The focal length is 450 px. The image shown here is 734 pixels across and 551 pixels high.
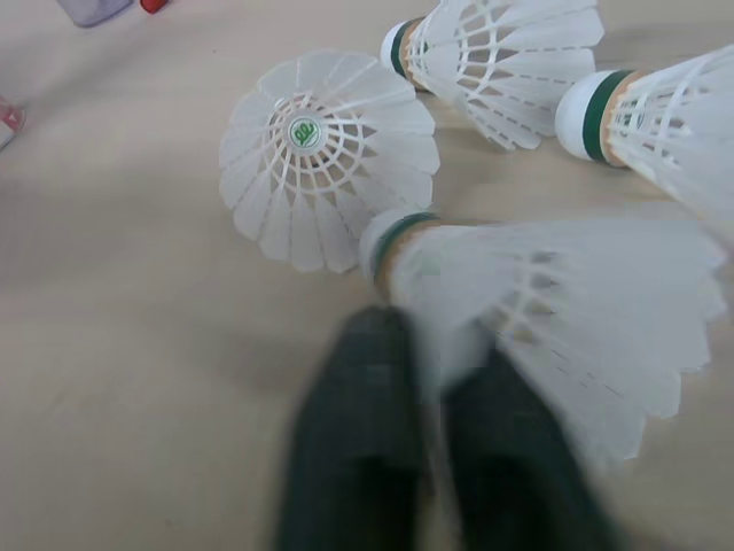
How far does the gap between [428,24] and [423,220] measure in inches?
3.14

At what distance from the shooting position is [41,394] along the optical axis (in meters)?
0.148

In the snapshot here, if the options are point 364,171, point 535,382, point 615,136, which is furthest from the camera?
point 364,171

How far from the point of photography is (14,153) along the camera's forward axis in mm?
290

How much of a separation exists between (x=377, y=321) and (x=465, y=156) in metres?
0.099

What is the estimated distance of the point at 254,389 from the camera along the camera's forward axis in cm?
12.2

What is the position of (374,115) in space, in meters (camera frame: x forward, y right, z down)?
(0.152, 0.001, -0.054)

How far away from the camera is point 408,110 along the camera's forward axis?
0.150m

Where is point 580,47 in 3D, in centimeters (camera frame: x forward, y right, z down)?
(15.1, 7.1, -7.7)

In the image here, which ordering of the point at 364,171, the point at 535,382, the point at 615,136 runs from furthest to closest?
the point at 364,171 > the point at 615,136 > the point at 535,382

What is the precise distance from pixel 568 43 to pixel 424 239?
0.096m

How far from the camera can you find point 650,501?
0.264 feet

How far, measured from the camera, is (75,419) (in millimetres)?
136

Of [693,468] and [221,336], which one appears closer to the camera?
[693,468]

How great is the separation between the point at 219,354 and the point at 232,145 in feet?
0.239

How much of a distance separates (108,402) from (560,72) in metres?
0.180

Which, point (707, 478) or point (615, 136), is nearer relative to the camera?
point (707, 478)

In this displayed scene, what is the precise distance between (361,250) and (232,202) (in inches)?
1.92

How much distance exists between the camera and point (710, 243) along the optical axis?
0.280ft

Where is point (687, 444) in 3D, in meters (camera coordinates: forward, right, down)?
(0.084, 0.060, 0.032)

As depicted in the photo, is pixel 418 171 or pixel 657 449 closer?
pixel 657 449

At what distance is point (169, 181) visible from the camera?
0.203 metres

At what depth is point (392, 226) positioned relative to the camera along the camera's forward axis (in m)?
0.128
